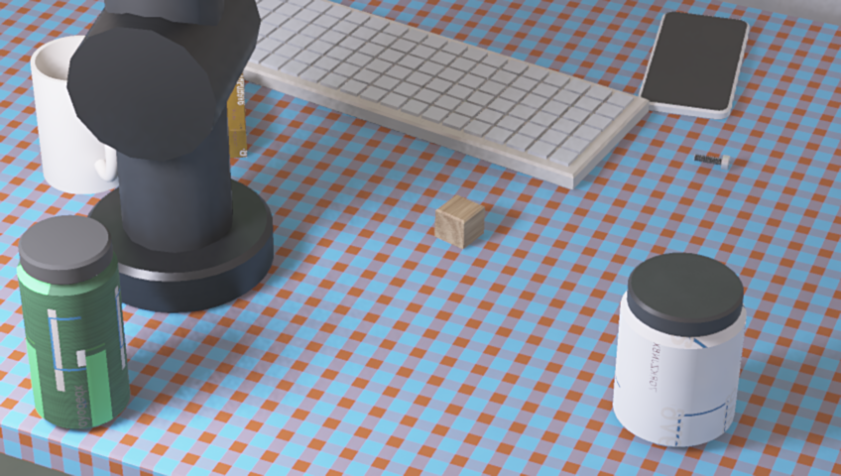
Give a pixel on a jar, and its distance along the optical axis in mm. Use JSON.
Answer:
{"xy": [73, 321], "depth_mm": 1313}

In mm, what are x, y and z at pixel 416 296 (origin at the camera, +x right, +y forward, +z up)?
(-3, 1490, -41)

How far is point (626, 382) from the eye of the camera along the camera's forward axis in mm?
1349

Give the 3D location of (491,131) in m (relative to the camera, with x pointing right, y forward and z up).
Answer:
(0.055, 1.634, 0.083)

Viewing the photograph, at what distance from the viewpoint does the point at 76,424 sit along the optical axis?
1.361 m

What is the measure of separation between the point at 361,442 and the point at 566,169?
33.4 centimetres

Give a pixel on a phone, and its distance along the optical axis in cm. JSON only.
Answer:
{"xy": [695, 64], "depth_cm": 173.4}

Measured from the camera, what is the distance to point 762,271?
1.517 metres

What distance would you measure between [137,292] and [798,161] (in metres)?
0.528

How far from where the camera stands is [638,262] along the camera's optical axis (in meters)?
1.525

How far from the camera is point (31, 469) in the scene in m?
2.719

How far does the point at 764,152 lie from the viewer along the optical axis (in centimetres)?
164.4

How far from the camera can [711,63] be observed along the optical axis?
173.6 centimetres

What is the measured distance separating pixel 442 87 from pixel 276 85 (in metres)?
0.136

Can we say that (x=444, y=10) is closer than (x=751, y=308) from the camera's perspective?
No

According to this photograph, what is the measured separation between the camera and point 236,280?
1.471 metres

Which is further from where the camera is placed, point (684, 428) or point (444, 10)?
point (444, 10)

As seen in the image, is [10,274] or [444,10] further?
[444,10]

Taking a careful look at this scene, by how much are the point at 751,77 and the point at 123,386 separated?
2.078ft
